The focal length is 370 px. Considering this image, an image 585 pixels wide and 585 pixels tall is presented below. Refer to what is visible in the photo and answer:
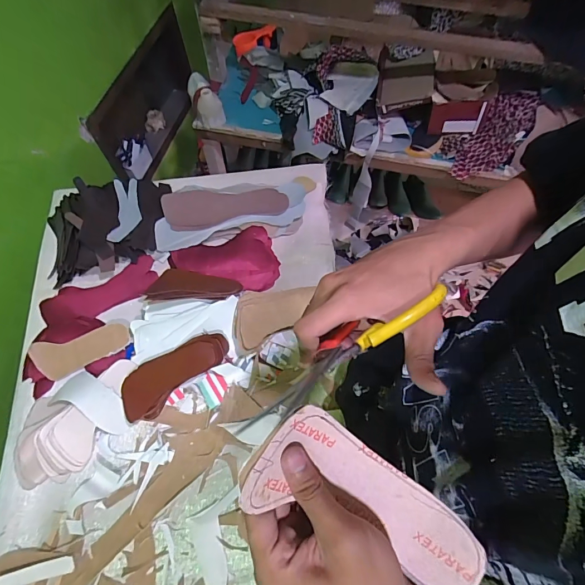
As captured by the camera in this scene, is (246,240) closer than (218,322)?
No

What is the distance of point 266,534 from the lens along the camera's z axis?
222 mm

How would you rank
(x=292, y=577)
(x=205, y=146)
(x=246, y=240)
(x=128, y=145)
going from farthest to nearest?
(x=128, y=145)
(x=205, y=146)
(x=246, y=240)
(x=292, y=577)

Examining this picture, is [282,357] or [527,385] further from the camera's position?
[282,357]

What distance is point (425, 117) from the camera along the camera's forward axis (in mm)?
1057

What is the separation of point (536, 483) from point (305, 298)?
0.47 meters

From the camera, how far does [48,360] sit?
64.5 centimetres

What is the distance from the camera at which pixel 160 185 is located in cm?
79.5

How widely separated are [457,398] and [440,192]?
1278mm

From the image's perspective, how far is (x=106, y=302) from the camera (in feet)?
2.38

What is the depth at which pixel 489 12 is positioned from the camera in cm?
92.5

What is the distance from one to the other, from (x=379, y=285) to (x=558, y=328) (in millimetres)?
123

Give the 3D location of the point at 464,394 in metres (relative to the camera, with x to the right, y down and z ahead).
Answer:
(0.153, 0.091, 0.329)

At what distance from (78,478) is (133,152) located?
116.4 centimetres

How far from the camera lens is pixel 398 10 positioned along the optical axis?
0.99 m

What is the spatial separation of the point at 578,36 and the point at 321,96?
0.66m

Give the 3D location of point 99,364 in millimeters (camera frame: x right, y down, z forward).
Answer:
(-343, 127, 654)

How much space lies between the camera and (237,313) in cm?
65.8

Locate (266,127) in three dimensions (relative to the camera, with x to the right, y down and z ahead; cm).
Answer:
(-7.5, -48.1, 107.3)

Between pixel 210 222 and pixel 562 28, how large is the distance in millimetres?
1020

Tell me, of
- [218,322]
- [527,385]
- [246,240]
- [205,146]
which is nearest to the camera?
[527,385]

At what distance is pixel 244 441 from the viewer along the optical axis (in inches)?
24.17

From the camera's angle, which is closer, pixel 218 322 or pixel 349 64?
pixel 218 322
